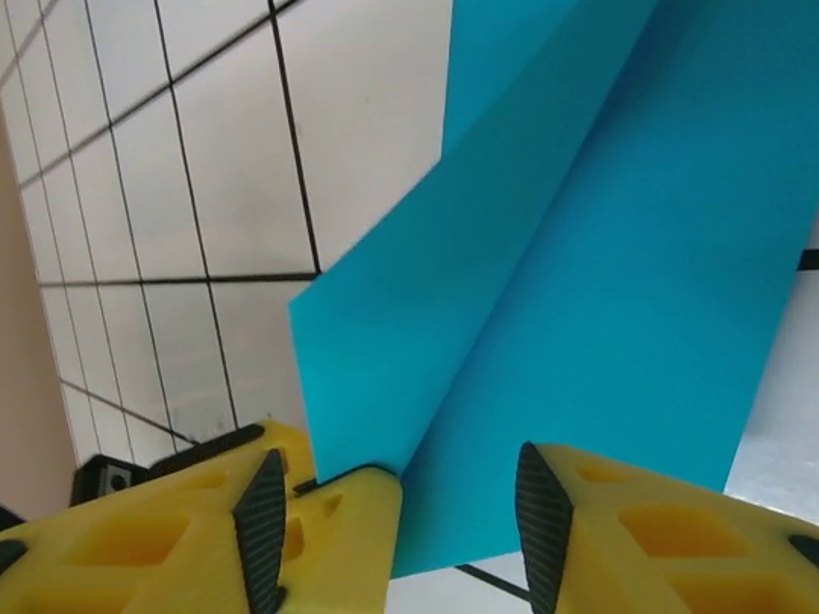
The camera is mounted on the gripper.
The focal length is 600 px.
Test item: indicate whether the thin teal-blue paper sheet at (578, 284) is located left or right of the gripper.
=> right
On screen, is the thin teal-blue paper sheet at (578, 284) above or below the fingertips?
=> above
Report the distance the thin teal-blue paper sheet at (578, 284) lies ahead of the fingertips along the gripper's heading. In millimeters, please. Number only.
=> 61
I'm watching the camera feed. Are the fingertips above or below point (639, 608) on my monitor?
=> above
